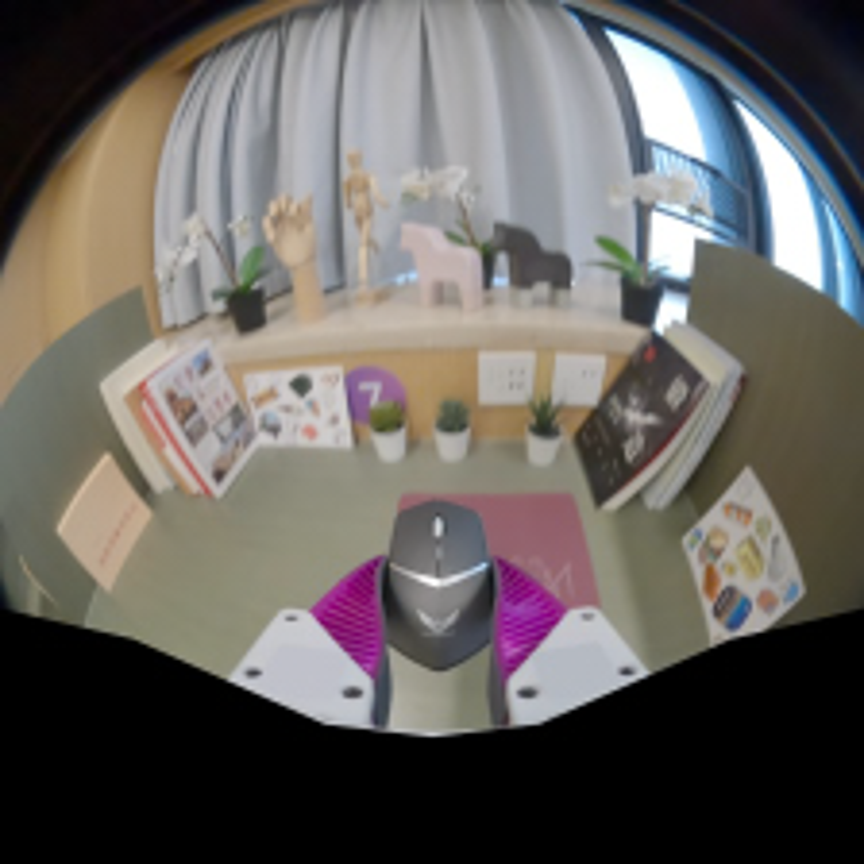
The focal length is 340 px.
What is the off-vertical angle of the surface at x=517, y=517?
88°

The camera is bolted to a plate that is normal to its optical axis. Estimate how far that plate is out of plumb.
36°

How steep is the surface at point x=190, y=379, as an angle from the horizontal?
77°

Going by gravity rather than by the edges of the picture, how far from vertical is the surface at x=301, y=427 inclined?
10°

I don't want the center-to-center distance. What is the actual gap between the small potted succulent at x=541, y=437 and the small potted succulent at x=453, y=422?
90 millimetres

